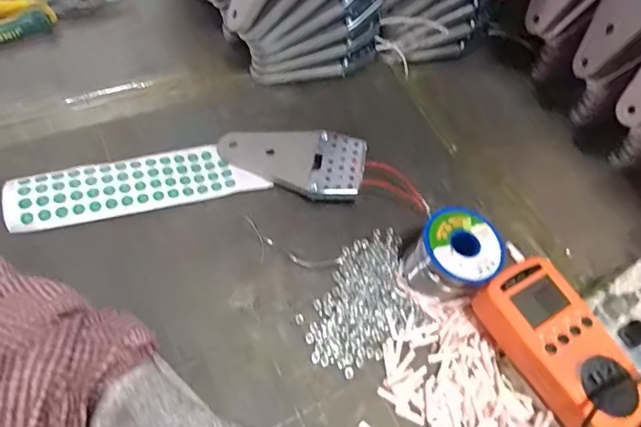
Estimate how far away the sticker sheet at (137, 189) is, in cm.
41.7
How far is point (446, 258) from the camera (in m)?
0.37
